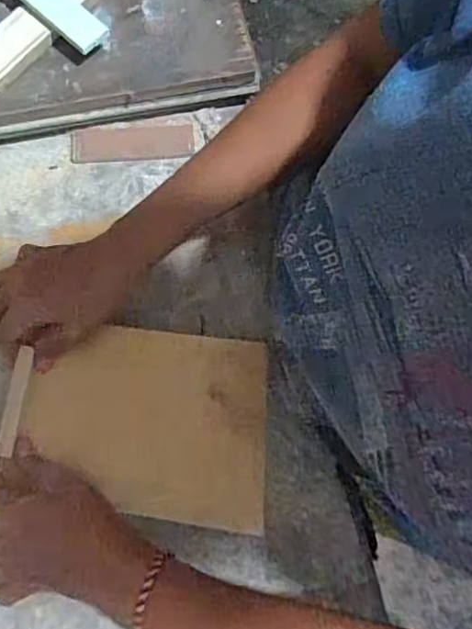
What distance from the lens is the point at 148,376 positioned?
0.447 metres

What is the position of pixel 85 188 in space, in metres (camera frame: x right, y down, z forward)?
(-0.138, -0.115, 0.505)

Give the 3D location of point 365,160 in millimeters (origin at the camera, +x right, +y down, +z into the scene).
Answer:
(61, -75, 277)

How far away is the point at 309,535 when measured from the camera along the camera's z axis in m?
0.485

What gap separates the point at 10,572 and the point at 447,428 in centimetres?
27.7

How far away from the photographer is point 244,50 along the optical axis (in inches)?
18.86

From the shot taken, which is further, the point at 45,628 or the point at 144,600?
the point at 45,628

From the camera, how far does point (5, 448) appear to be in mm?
430

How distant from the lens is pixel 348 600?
0.479 metres

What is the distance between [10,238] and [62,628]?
286 millimetres

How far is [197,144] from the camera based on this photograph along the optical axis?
20.26 inches

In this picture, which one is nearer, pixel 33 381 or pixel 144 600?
pixel 144 600

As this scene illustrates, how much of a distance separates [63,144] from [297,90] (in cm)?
25.0

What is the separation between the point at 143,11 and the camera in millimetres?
479

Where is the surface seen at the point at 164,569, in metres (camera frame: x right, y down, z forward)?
(-0.045, 0.133, 0.370)

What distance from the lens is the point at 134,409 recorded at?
0.446m

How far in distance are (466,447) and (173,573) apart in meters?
0.192

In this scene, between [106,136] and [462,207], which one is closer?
[462,207]

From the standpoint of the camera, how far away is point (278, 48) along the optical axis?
5.021 feet

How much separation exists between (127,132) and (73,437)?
262mm

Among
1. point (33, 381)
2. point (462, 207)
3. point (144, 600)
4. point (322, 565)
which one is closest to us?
point (462, 207)

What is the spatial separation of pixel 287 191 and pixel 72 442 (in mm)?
233

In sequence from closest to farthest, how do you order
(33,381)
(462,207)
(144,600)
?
(462,207), (144,600), (33,381)
